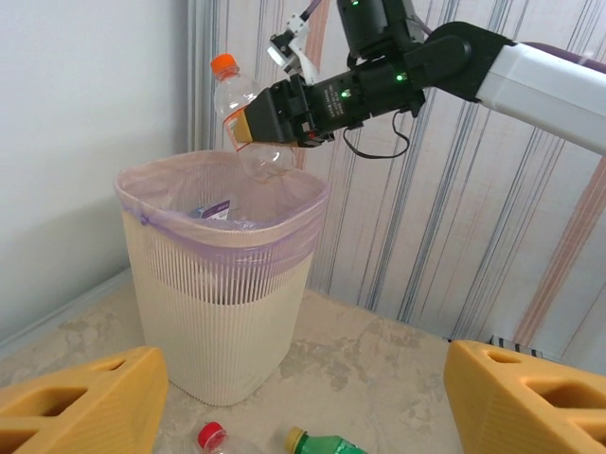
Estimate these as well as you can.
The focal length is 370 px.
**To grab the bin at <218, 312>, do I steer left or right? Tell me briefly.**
Left!

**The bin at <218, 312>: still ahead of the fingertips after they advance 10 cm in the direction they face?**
yes

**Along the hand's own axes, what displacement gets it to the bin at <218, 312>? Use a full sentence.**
Move the gripper 9.8 cm left, 21.1 cm down and 27.4 cm forward.

